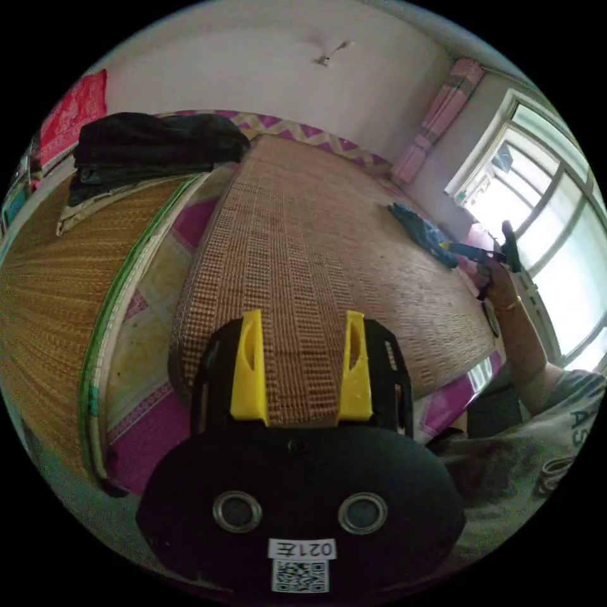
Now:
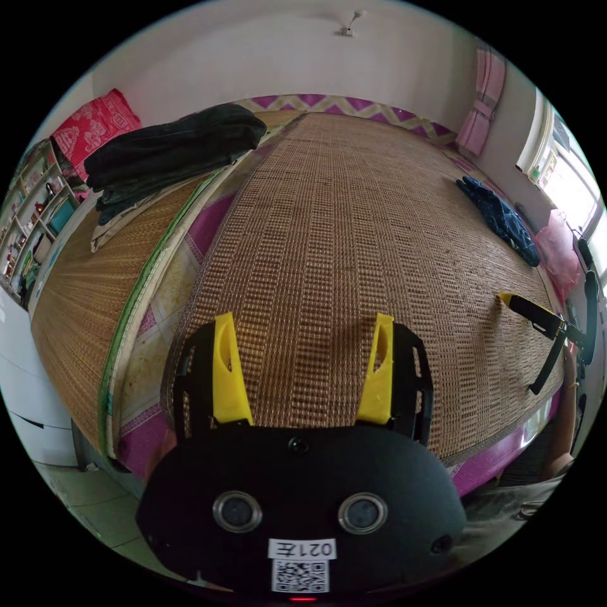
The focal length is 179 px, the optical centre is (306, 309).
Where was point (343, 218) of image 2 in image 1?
[308, 229]
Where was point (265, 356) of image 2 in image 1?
[273, 322]
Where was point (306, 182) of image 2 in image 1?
[276, 198]
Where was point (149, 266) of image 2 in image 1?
[138, 249]
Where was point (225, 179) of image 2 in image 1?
[201, 184]
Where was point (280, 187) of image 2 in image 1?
[256, 199]
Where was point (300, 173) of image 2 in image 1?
[269, 190]
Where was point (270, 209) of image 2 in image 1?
[252, 215]
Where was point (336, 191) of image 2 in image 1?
[300, 209]
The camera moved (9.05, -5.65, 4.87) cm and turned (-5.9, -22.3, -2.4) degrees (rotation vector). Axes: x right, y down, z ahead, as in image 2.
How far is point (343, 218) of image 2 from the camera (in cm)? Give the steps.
Match in image 1: (308, 229)
Lens distortion: too large to triangulate
Depth ~ 27.9 cm
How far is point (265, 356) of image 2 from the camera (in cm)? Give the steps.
Match in image 1: (273, 322)
Lens distortion: small
Corrected for the turn = (273, 322) rotated by (5.9, 22.3, 2.4) degrees = (343, 303)
Disparity in x = 343 - 265 = 78 px
Pixels from centre = 343 - 306 = 37 px
Depth = (focal length * move right - pixels from centre * move ahead) / disparity = (179 * 9.05 - 37 * 4.87) / 78 = (1619.95 - 180.19) / 78 = 1439.76 / 78 = 18.5 cm
